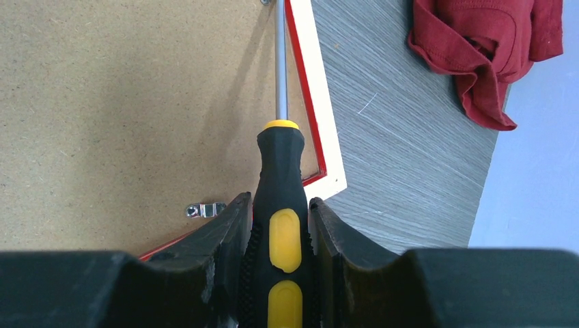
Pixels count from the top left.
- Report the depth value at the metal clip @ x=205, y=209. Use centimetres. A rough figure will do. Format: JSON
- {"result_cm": 17}
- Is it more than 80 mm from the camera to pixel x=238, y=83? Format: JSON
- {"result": true}
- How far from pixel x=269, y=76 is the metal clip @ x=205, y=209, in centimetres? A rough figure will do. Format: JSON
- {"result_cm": 9}
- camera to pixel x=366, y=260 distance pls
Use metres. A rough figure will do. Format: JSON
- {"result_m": 0.07}
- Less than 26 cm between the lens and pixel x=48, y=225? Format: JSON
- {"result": true}
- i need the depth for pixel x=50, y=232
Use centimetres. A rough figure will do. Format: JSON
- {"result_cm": 13}
